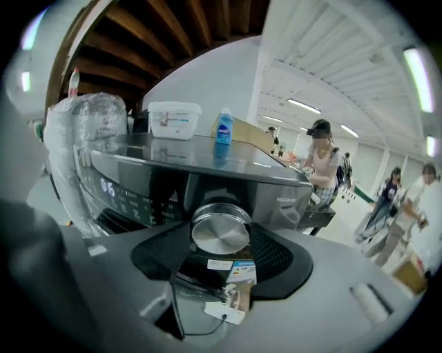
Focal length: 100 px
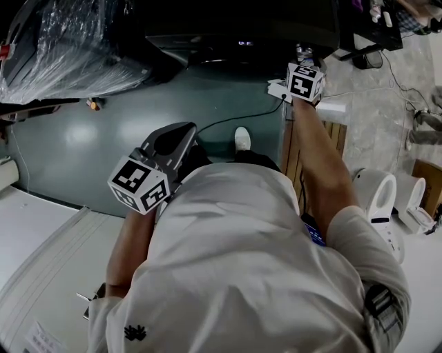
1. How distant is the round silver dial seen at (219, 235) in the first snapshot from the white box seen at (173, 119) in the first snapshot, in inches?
12.2 in
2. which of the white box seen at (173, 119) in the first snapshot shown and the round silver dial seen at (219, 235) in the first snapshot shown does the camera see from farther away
the white box
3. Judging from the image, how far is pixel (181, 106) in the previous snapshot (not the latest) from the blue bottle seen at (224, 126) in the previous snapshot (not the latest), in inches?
5.5 in
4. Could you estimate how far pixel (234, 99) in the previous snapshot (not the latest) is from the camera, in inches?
50.2 in
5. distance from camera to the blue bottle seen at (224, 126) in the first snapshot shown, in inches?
12.0 in
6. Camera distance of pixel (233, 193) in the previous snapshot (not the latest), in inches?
3.8 in
